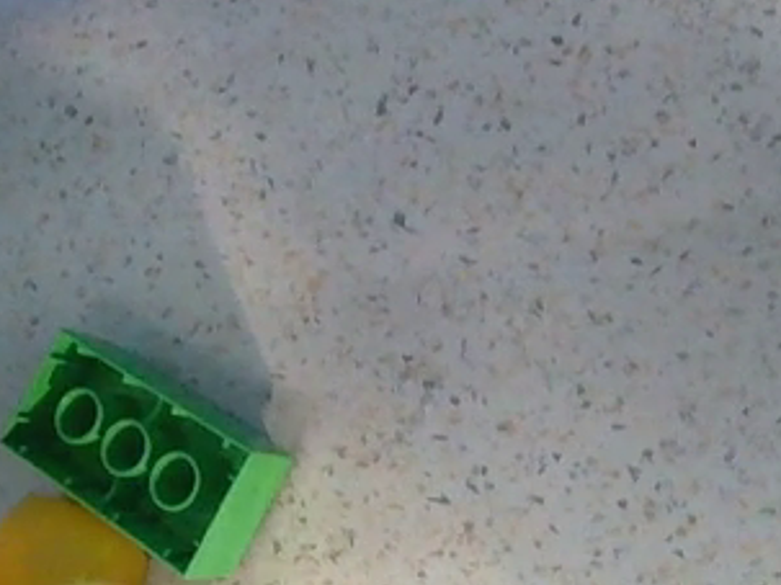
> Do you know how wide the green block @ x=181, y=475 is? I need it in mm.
34 millimeters
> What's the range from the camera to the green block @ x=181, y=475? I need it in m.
0.23 meters
